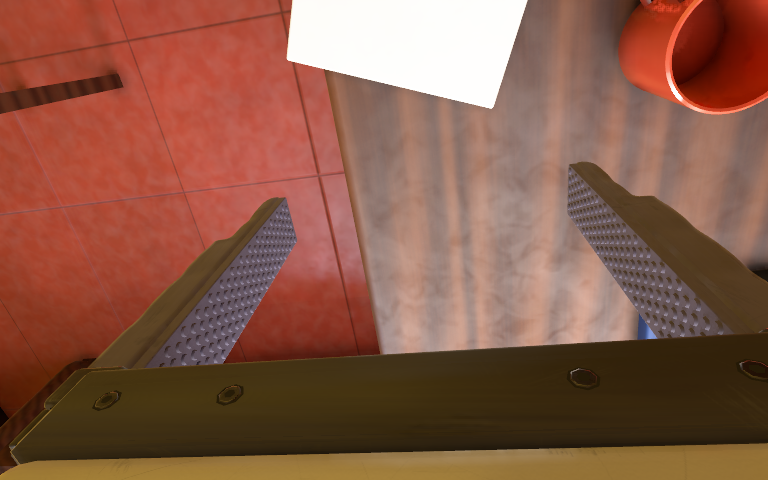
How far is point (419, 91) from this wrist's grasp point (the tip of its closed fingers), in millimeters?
242

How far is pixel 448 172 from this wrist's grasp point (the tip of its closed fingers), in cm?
25.4

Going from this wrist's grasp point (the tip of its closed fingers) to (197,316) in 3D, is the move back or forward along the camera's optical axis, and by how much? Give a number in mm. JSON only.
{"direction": "back", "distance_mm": 77}

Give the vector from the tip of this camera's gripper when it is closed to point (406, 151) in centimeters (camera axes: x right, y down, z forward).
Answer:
(0.4, -7.3, 23.8)

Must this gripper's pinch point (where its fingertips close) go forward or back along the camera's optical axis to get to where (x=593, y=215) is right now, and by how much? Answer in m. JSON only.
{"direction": "back", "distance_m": 0.041}

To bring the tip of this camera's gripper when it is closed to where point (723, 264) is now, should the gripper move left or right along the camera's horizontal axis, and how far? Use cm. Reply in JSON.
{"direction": "right", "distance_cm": 6.4}

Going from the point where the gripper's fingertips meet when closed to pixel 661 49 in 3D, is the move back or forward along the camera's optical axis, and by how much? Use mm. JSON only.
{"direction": "forward", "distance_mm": 101}

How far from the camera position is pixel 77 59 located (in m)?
1.178

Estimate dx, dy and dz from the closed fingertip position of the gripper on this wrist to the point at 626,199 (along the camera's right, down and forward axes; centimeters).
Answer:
(6.3, 0.3, -5.9)

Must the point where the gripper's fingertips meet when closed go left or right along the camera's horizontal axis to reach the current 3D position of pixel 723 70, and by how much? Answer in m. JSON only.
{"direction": "right", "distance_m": 0.258}

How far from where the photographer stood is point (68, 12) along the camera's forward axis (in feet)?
3.699

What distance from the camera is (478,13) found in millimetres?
380

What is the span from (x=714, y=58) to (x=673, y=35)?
120 millimetres

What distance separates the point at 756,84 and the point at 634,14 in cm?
10.7

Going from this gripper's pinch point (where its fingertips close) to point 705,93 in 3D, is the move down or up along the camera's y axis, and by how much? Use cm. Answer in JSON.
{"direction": "up", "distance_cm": 10.1}

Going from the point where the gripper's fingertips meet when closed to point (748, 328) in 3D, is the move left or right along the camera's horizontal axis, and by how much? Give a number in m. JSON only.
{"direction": "right", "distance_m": 0.054}

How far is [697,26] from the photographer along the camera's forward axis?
1.210ft

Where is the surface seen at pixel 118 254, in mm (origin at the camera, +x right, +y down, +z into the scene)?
(-873, 48, 1447)

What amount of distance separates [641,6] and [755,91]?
11.1cm

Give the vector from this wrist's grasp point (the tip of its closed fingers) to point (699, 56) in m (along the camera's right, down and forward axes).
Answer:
(0.252, -0.141, 0.172)
